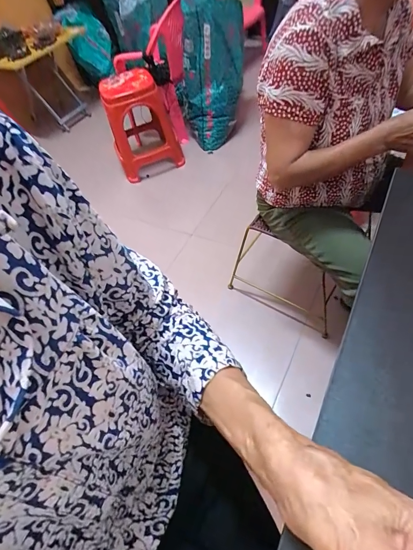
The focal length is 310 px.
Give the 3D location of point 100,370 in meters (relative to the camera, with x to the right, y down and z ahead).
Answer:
(-0.076, 0.068, 0.220)

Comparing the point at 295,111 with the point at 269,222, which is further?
the point at 269,222

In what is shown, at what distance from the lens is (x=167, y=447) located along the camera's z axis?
0.36m

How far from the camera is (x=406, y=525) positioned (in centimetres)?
15.8

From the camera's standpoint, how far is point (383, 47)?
23.55 inches

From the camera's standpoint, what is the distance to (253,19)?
196.6cm

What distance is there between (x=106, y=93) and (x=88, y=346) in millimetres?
1562

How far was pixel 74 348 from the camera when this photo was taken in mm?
202

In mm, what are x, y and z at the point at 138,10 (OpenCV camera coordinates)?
(-349, -1360, 1598)

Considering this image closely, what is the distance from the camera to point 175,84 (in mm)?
1599

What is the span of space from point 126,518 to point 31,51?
222.4 cm

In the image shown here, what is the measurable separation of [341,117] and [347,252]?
289mm

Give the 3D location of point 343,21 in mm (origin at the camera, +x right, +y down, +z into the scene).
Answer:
(261, -483, 590)

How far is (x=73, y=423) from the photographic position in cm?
20.7

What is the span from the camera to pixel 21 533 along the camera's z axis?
19.6cm

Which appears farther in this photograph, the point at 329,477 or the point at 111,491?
the point at 111,491

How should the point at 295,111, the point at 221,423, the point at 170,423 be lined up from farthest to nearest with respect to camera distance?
1. the point at 295,111
2. the point at 170,423
3. the point at 221,423

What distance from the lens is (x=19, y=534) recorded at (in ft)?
0.64

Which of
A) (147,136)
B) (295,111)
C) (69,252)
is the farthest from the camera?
(147,136)

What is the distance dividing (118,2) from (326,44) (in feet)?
5.49

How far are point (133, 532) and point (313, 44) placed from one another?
748 millimetres

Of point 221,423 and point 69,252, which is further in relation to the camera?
point 221,423

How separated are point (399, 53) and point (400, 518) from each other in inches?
33.27
